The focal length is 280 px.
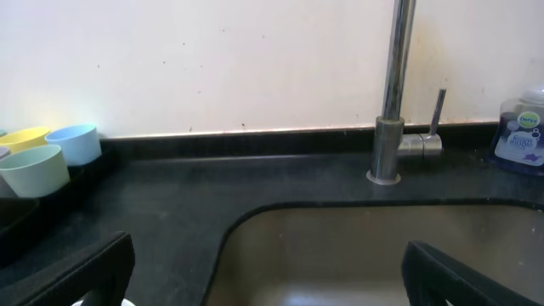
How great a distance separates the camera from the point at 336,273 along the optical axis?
334 mm

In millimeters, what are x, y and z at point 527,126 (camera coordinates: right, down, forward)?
(348, -40, 374)

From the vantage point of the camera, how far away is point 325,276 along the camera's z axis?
0.333 metres

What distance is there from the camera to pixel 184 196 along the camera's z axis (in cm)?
40.9

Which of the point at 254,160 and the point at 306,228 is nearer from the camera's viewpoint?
the point at 306,228

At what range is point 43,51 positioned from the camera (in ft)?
1.502

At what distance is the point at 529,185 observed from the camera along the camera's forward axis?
1.198 feet

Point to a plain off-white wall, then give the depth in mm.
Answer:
(213, 59), 442 mm

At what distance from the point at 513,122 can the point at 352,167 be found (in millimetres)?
226

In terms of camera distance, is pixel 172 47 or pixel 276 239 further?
pixel 172 47

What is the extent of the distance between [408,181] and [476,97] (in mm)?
193

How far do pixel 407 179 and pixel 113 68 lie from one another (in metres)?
0.495

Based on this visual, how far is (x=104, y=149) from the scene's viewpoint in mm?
504

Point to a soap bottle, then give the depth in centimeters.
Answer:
(520,131), 38.0 centimeters

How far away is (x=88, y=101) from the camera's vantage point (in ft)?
1.612

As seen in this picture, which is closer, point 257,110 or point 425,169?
point 425,169

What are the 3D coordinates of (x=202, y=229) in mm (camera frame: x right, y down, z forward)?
(-83, 91, 342)

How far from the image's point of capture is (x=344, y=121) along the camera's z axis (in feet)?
1.539

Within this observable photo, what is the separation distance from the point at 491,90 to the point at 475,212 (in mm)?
214
